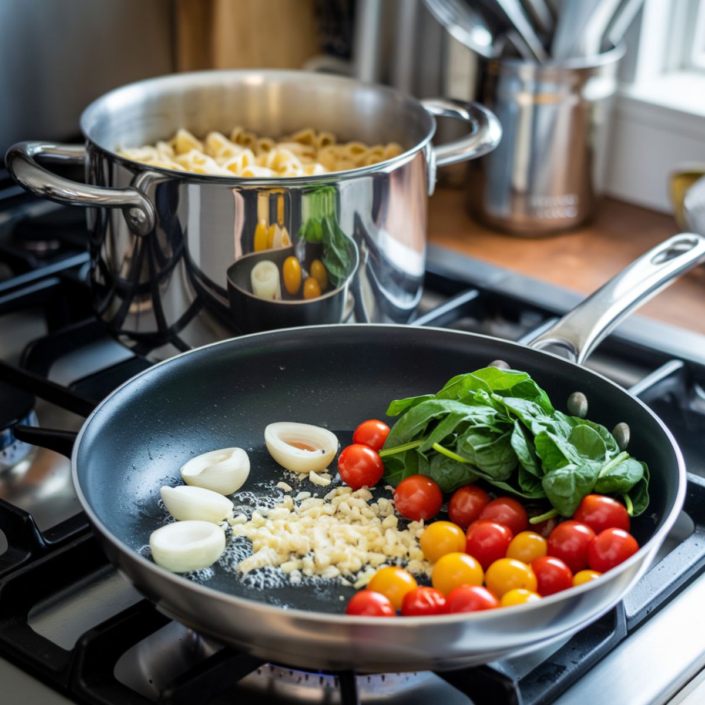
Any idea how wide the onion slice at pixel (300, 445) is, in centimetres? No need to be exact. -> 3 centimetres.
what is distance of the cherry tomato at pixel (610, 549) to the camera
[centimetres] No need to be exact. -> 75 centimetres.
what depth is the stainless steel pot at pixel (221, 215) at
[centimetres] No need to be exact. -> 87 centimetres.
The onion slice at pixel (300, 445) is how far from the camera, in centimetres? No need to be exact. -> 87 centimetres.
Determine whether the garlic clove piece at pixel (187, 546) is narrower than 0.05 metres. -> Yes.
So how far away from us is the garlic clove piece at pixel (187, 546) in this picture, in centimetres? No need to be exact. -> 77 centimetres.
